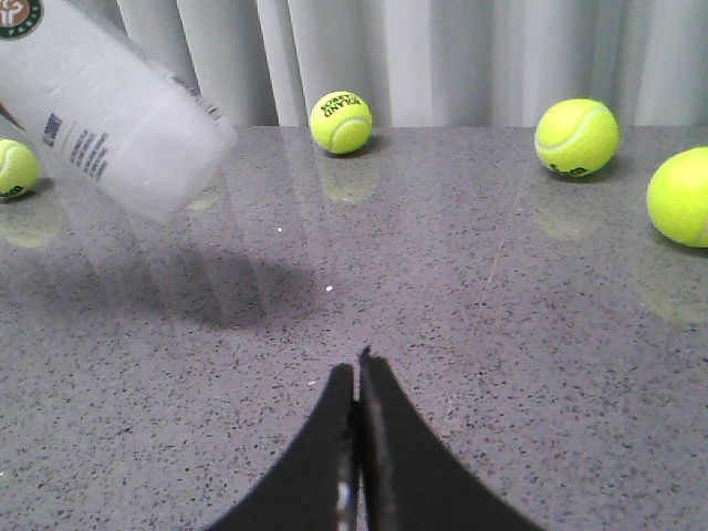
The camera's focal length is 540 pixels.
Find the distance between point x=409, y=416 and the camera. In cm, please. Answer: ~8.9 cm.
Has point x=542, y=501 got more than 38 cm of space between it and the camera? Answer: Nope.
Of the two, point x=20, y=62 and point x=478, y=54, which is closest to the camera? Answer: Point x=20, y=62.
How far off is point x=83, y=43 from whoever took this picture? In cm, please. Answer: ~26.5 cm.
If I'm looking through this camera, how far away is point x=30, y=434? In cm, please. Answer: ~30.8 cm.
Can you tell how far point x=706, y=386 is from the camera? In cm, please. Answer: ~27.9 cm.
How far does point x=20, y=62 sit from point x=478, y=54? In cm, please. Answer: ~49.2 cm.
